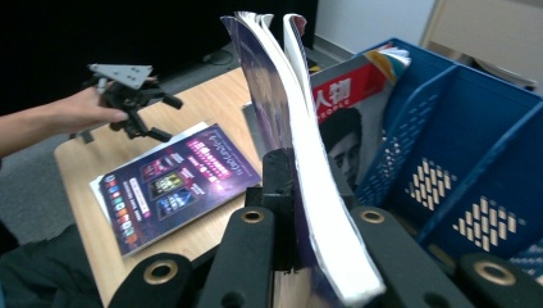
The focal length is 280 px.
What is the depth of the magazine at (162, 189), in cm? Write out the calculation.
True span ≈ 25.8 cm
Opposite edges: (108, 218), (239, 150)
Span in pixels = sqrt((239 - 108)^2 + (218 - 150)^2) = 148 px
Distance from the camera = focal length * true span / span in pixels = 280 * 25.8 / 148 = 48.8 cm
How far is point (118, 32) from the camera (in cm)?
148.1
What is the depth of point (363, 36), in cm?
173.4
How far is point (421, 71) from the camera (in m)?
0.33
